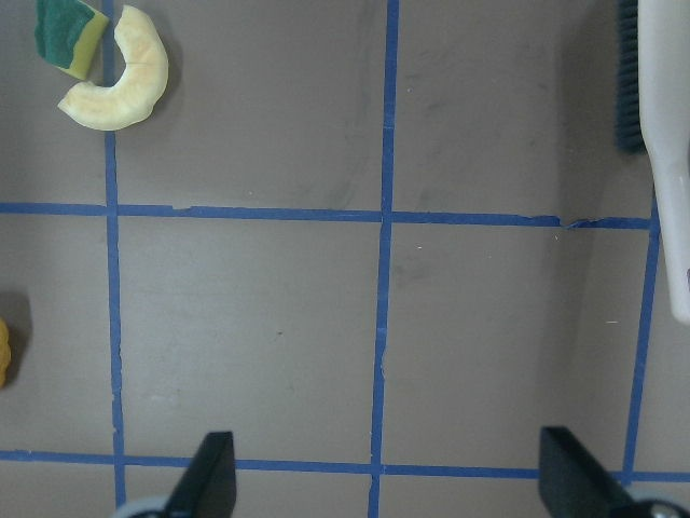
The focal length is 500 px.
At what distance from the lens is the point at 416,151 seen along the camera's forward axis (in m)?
0.44

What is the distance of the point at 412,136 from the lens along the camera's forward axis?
0.43m

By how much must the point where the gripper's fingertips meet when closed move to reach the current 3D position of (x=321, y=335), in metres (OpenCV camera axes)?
(-0.038, 0.013, 0.301)

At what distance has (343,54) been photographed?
1.400ft

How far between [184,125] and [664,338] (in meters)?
0.47

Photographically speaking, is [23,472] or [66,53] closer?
[66,53]

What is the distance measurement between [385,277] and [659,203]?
0.742ft

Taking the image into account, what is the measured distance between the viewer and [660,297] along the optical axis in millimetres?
450

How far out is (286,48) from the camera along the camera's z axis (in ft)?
1.40

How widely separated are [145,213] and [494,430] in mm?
380

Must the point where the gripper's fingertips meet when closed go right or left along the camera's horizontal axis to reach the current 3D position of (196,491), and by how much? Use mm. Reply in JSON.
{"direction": "left", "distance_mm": 45}

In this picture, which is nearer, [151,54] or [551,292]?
[151,54]

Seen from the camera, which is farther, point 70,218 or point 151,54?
point 70,218

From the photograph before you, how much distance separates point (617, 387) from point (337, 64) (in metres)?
0.39

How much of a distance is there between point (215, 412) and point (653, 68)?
47.1 cm

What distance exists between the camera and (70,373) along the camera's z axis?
470mm

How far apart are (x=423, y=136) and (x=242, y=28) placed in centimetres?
18.1

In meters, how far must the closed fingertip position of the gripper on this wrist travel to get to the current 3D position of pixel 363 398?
0.32

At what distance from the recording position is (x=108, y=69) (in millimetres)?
436

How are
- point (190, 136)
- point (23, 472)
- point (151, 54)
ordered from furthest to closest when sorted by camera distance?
point (23, 472), point (190, 136), point (151, 54)

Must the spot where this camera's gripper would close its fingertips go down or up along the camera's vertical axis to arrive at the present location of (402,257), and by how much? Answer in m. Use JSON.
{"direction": "up", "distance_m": 0.059}

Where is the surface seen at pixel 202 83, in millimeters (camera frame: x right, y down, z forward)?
(-130, -150, 434)

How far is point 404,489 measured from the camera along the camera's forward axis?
0.48 metres

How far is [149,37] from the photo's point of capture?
40.7cm

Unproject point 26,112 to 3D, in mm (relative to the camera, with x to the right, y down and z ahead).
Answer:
(-289, -127, 441)

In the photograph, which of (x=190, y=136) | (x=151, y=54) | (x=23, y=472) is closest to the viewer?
(x=151, y=54)

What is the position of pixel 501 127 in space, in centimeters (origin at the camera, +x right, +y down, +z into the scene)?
(13.1, -11.1, 43.3)
